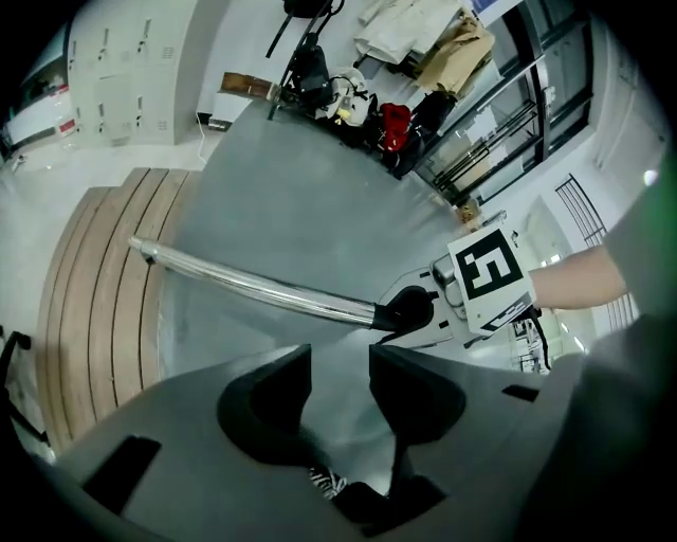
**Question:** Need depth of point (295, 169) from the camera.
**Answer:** 23.5 in

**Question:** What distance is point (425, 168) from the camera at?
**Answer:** 82.3 in

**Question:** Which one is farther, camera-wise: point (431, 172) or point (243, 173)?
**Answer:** point (431, 172)

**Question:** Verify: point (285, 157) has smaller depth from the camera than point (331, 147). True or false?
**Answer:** true

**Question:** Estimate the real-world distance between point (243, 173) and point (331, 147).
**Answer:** 27.5 in

